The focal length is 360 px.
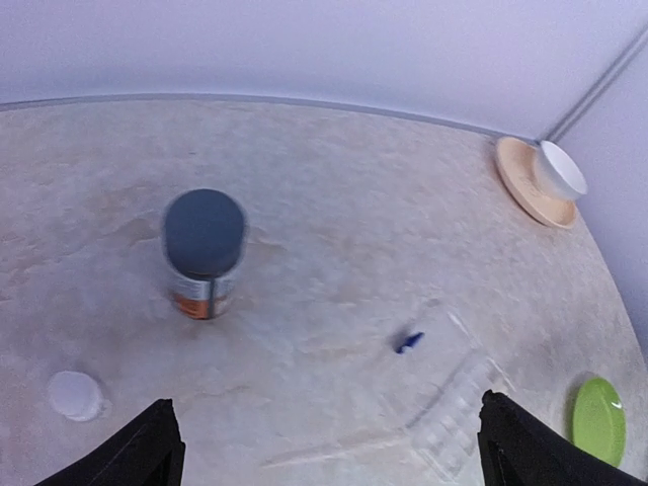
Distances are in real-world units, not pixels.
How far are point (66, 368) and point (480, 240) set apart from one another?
478 millimetres

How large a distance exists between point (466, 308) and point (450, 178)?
0.202 meters

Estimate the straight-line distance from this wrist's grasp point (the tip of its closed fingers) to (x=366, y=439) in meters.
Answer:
0.211

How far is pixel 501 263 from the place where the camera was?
17.19 inches

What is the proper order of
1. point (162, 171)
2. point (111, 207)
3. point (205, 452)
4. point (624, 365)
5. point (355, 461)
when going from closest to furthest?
point (205, 452) → point (355, 461) → point (111, 207) → point (162, 171) → point (624, 365)

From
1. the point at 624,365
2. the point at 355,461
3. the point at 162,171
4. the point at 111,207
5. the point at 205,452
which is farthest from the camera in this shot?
the point at 624,365

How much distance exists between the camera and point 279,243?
342 mm

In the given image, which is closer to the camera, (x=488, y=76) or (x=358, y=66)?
(x=358, y=66)

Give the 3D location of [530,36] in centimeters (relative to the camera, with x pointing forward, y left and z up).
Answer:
(45.4, -33.8, 34.1)

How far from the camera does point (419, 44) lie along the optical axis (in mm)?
445

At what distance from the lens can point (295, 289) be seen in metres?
0.323

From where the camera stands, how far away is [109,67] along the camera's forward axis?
35.2cm

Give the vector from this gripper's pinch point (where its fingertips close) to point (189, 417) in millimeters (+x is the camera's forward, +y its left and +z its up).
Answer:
(141, 103, -81)

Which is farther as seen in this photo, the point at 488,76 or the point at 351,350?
the point at 488,76

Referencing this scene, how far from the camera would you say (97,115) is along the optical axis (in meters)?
0.345

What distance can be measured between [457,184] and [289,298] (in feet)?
1.021

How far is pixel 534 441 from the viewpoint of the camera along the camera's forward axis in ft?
0.208

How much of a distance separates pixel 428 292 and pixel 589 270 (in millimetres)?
391

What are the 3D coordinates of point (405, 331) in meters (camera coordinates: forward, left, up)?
(0.337, -0.078, -0.086)

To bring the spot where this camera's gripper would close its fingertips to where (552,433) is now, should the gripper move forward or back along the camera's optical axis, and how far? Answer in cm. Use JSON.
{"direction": "back", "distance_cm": 3.0}

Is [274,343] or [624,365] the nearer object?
[274,343]

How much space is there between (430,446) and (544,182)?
486 millimetres

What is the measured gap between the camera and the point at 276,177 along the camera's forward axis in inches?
15.04

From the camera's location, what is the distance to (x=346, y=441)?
263 mm

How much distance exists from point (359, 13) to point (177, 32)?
0.223 metres

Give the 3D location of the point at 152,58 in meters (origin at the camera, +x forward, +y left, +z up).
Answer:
(0.363, 0.212, 0.227)

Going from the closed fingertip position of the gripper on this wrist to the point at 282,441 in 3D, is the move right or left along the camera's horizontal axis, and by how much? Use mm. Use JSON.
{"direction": "left", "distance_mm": 34}
